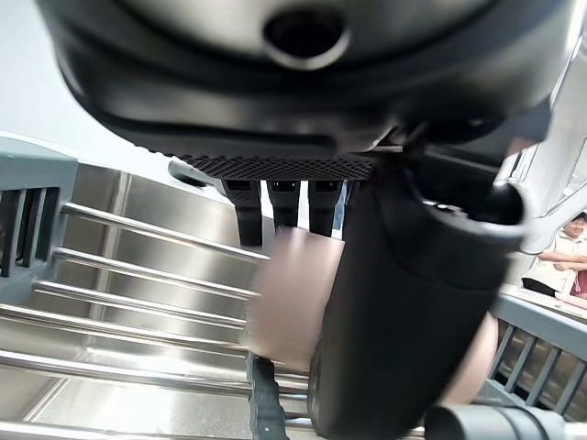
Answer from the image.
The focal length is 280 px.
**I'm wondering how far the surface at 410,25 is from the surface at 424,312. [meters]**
0.063

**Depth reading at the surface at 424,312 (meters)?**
0.073

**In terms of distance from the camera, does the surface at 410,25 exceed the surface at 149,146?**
no

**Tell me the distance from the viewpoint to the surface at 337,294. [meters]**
0.088

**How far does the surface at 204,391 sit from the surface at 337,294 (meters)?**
0.084

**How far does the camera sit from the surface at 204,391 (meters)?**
0.124

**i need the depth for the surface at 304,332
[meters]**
0.120

